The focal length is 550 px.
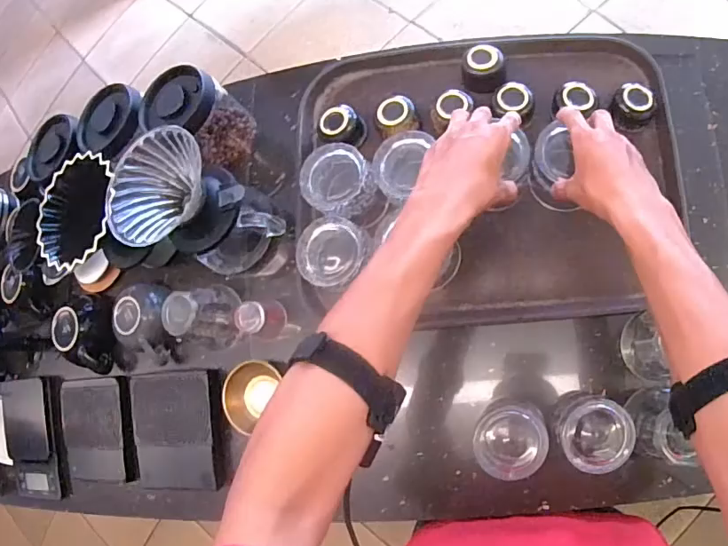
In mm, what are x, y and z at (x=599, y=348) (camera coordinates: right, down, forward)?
(343, 107, 742)

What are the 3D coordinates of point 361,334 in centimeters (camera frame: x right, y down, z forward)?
(-0.2, 3.9, 35.4)

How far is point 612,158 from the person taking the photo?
0.425 meters

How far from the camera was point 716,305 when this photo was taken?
306 millimetres

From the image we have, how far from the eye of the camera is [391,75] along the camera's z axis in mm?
696

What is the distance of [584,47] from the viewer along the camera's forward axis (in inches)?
25.35

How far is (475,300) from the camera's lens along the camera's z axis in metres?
0.624

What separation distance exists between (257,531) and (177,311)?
1.295 feet

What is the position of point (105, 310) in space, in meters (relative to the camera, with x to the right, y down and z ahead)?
(-0.402, 0.040, 0.777)

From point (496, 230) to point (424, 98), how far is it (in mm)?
191

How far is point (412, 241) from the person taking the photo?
0.392 meters

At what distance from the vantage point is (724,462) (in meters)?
0.255

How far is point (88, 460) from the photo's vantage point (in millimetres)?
724

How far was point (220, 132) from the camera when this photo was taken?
0.721 meters
